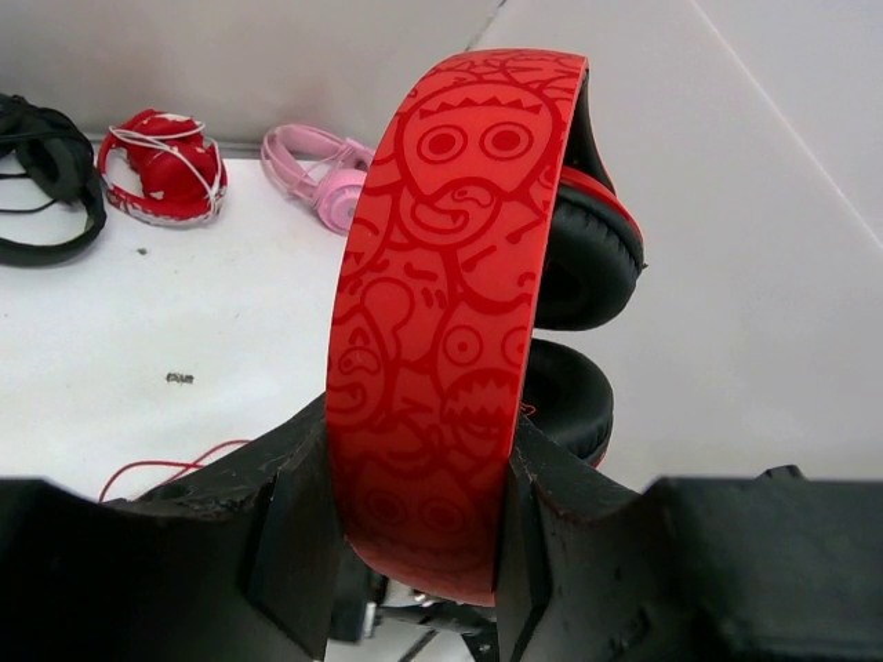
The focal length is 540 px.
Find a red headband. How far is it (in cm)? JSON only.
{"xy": [446, 247], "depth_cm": 9.8}
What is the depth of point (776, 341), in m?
0.722
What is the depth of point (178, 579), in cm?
5.0
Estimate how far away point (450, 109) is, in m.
0.111
